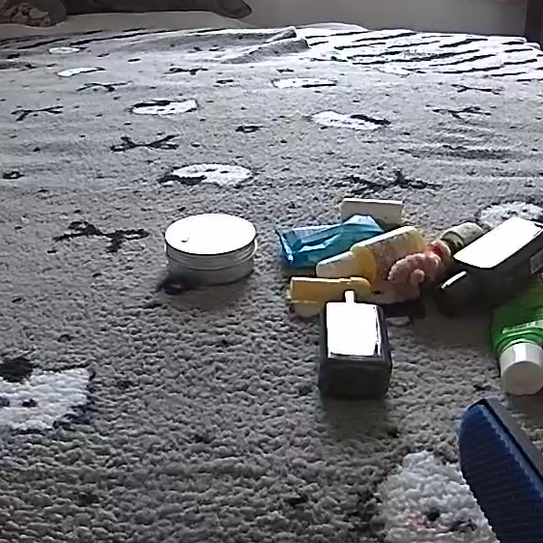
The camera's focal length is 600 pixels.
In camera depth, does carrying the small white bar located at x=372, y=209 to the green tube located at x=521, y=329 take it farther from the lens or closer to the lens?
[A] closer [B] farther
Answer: A
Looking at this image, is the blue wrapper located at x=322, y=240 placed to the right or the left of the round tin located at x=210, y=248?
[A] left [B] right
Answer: B
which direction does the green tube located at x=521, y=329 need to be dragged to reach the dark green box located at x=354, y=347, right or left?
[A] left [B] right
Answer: A
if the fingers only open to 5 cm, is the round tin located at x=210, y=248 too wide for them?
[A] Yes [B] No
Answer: A
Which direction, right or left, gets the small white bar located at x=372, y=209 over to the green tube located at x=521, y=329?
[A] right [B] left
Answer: A
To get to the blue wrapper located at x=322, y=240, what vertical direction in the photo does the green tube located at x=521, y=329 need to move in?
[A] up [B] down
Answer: A
